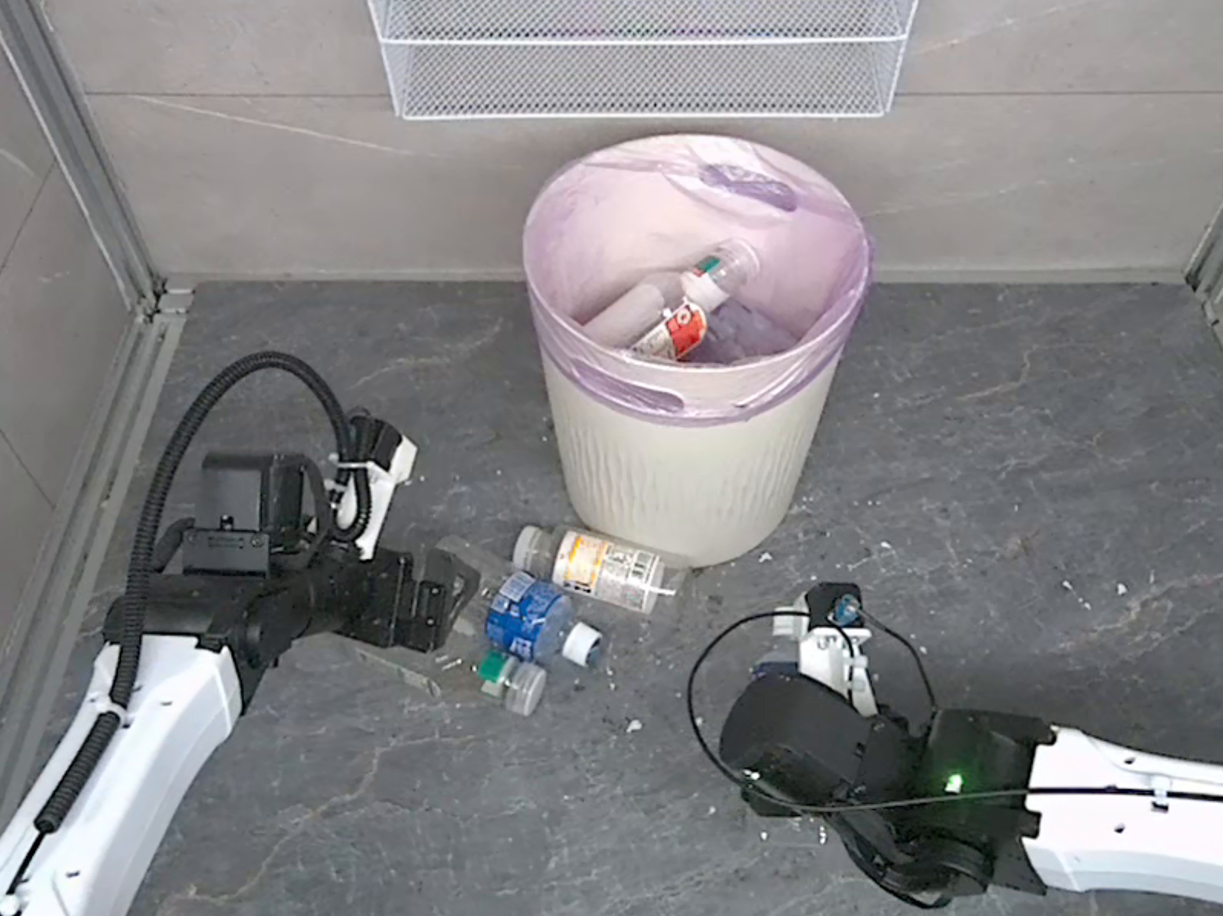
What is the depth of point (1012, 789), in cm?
54.2
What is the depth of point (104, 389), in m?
1.203
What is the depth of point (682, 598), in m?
0.970
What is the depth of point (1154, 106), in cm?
110.5
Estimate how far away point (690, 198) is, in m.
0.960
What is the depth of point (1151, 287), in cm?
125.1
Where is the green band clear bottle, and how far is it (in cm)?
(523, 687), 88.6 cm
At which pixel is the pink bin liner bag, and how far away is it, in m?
(668, 274), 0.979 m
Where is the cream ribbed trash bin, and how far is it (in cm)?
(730, 492), 90.0 cm
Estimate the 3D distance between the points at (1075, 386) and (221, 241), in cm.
92.1
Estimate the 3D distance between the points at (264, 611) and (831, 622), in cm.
34.7
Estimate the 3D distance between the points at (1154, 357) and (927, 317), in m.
0.236
